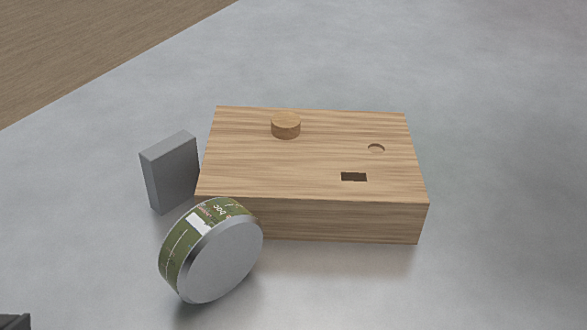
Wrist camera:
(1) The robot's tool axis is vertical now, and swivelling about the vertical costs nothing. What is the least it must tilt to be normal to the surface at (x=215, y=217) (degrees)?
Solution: 2°
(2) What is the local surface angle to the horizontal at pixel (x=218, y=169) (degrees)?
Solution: 0°
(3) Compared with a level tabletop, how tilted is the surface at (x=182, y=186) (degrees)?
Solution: 90°
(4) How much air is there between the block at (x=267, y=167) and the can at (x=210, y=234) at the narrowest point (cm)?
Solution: 1 cm
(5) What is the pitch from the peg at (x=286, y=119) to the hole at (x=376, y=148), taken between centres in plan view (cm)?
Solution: 9 cm
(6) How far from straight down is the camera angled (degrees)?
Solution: 50°
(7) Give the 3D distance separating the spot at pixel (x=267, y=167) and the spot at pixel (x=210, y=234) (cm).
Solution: 12 cm
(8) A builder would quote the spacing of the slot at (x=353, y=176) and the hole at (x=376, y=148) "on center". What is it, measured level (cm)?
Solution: 5 cm
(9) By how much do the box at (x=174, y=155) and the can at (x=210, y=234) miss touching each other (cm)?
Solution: 8 cm
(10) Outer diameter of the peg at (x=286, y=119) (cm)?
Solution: 3 cm
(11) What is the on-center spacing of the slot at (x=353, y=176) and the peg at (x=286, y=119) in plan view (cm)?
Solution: 9 cm
